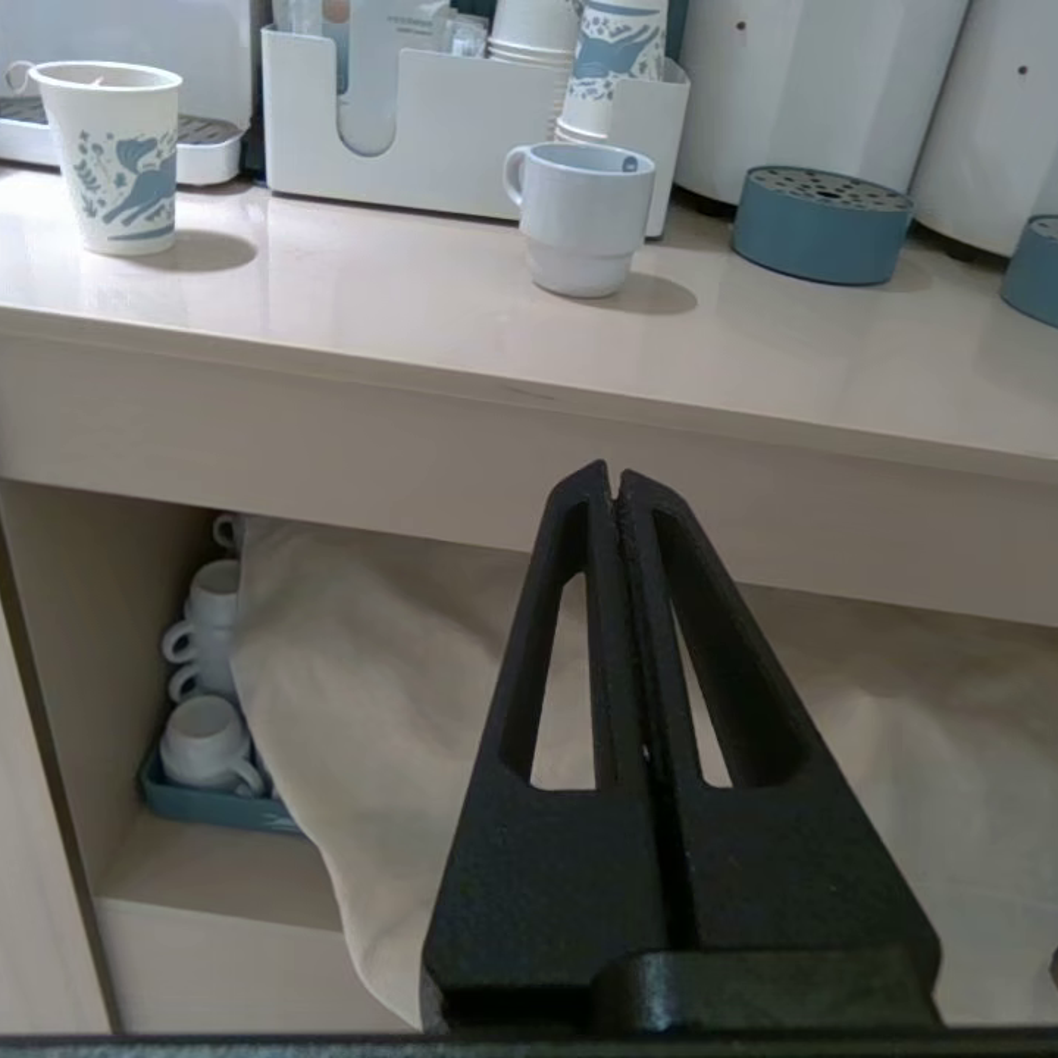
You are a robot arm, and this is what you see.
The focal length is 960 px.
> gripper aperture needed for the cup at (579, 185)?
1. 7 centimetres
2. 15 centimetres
1
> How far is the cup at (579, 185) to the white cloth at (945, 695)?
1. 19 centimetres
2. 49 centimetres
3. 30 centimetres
2
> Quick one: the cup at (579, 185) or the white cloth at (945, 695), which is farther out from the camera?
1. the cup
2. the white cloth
2
